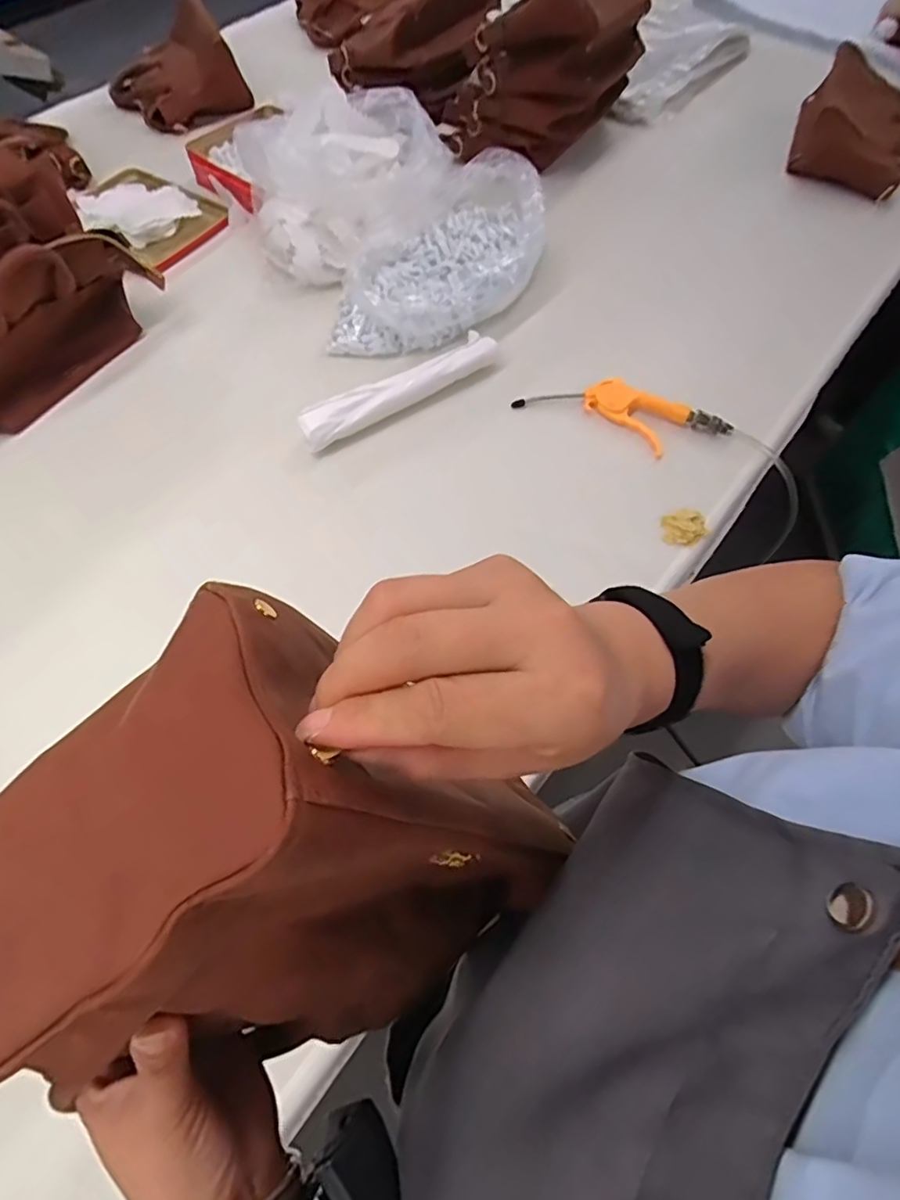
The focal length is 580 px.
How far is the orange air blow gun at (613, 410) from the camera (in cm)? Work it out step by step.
Endpoints: (510, 405), (733, 432)
Physical span ~ 30.5 cm
Span in the image = sqrt((733 - 510)**2 + (432 - 405)**2) = 225 px
Depth = focal length * physical span / span in the image = 580 * 30.5 / 225 = 78.6 cm
